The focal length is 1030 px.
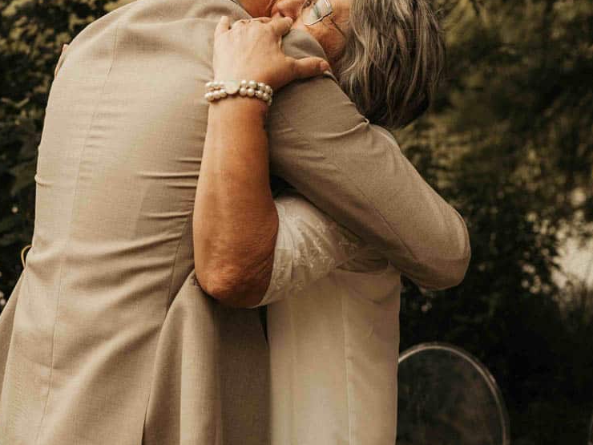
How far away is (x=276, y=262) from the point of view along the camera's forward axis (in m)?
1.59

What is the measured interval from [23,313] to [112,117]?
14.5 inches

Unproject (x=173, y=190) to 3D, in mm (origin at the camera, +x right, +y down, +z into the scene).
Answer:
(-187, -49, 1552)

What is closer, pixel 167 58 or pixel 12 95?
pixel 167 58

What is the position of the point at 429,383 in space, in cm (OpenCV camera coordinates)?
(43, 52, 342)

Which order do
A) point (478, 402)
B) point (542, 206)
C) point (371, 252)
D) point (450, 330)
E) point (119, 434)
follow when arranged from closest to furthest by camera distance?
point (119, 434), point (371, 252), point (478, 402), point (450, 330), point (542, 206)

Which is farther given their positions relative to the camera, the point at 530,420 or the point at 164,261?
the point at 530,420

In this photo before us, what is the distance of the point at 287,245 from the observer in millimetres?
1613

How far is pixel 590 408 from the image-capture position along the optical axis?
5.68 meters

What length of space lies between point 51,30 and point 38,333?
254 centimetres

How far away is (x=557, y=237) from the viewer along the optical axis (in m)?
6.28

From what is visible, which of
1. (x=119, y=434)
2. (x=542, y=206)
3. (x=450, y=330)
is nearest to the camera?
(x=119, y=434)

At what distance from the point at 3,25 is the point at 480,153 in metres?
3.82

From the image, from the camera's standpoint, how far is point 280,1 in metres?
1.84

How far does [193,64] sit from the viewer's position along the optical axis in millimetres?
1596

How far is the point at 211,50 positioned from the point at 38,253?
0.43 m

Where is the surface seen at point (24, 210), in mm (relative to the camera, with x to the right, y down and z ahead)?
(-930, -40, 3457)

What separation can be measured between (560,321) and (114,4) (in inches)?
129

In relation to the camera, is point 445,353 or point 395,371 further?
point 445,353

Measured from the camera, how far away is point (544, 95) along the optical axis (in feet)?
22.2

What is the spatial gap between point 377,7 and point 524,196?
14.5ft

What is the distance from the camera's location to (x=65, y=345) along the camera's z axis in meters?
1.56

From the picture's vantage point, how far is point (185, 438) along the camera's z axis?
4.91 feet
